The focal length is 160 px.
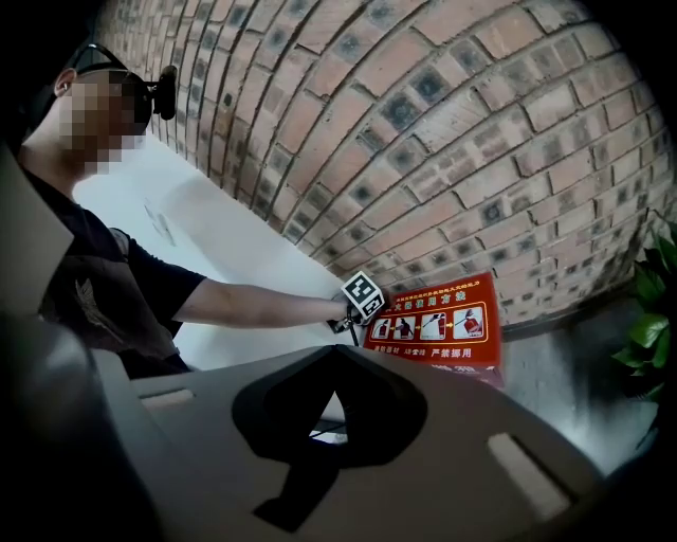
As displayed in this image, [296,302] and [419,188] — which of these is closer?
[419,188]

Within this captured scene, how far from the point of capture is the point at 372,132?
212 millimetres

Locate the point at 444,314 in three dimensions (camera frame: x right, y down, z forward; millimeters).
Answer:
(246, 108, 317)

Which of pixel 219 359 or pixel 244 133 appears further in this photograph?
pixel 219 359

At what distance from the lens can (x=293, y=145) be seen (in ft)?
0.874

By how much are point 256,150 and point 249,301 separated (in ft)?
1.073

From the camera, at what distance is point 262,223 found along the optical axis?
1.535 feet

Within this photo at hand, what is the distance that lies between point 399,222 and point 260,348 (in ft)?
1.729

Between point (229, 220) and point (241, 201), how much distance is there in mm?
72

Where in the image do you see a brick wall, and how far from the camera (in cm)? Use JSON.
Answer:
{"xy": [423, 139], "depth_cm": 19.2}

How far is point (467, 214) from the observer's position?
25.3 cm

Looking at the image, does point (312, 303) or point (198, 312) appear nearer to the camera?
point (198, 312)

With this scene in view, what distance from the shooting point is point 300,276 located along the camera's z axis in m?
0.497

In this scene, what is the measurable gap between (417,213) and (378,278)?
25.4 cm

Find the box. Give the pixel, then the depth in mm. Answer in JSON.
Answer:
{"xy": [434, 323], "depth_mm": 328}

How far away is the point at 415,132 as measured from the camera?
0.190 meters

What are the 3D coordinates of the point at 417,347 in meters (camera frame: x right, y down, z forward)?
(0.188, 0.188, 0.328)

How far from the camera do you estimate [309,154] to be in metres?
0.272

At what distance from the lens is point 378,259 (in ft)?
1.435
